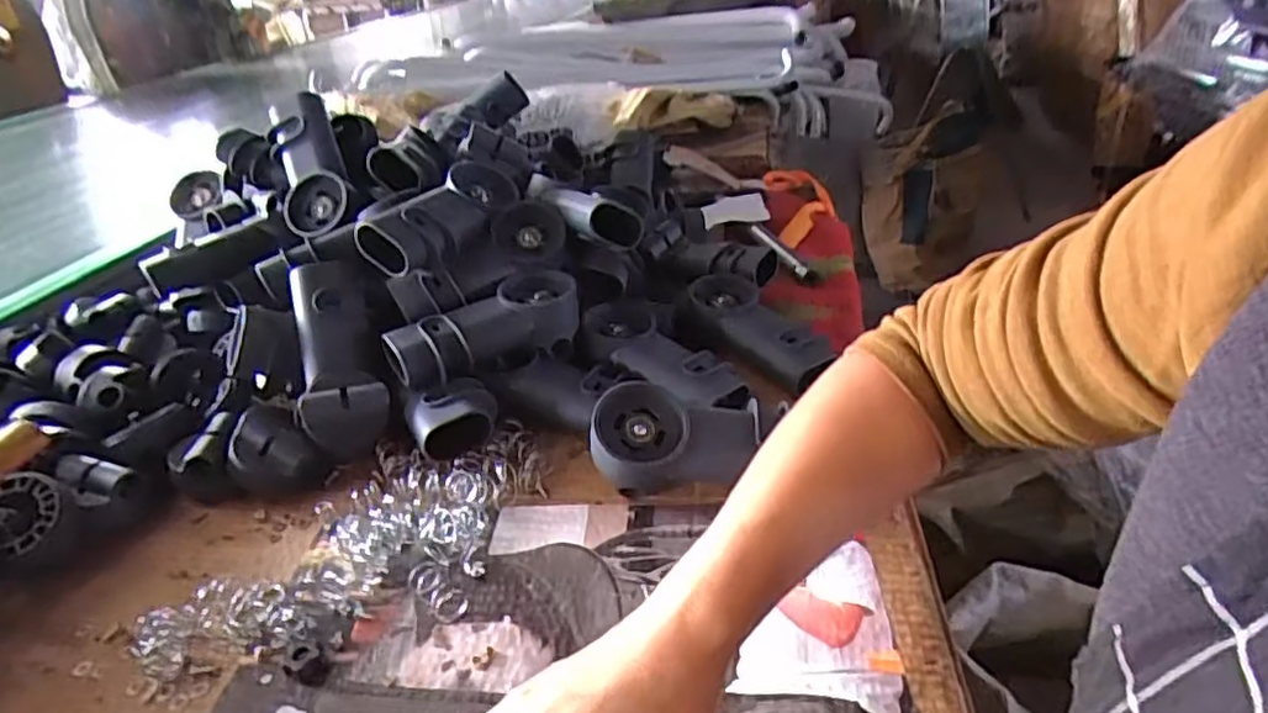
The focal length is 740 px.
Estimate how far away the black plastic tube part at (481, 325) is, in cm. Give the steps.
Endpoints: (392, 370), (578, 293)
Physical size ≈ 16.8 cm
Size in the image = √((578 - 392)² + (370 - 293)²) = 201 px
Distance from the camera = focal length · physical size / size in the image = 740 · 16.8 / 201 = 61.9 cm
